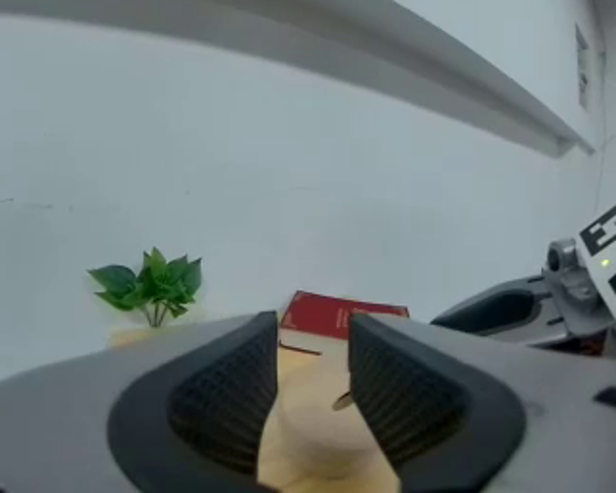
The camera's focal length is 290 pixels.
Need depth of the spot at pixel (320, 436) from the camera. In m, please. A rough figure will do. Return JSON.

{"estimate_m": 0.35}

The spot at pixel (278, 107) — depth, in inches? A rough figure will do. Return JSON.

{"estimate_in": 23}

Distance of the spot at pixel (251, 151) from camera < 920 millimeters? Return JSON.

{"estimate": true}

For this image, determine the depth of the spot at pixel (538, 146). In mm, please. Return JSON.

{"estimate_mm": 1328}

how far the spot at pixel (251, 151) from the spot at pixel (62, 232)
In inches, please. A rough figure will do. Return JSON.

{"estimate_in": 16}

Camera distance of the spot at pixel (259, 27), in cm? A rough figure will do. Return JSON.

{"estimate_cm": 49}

